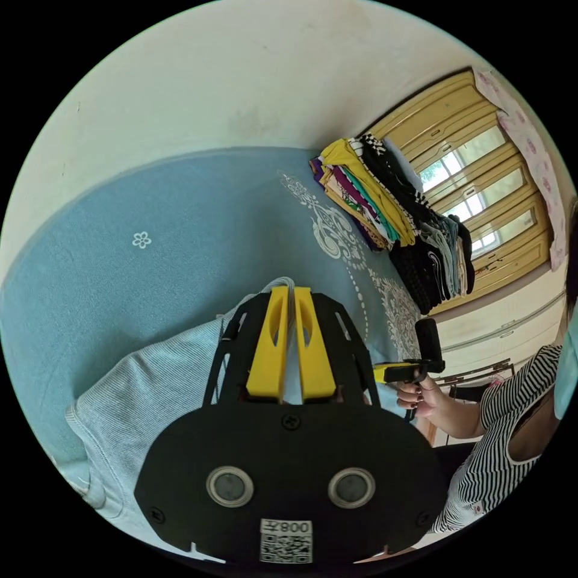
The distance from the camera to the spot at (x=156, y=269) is one hundred sixty-two millimetres.
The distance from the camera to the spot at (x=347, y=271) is three hundred ninety-eight millimetres.
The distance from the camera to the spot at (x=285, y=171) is four hundred twenty-three millimetres.
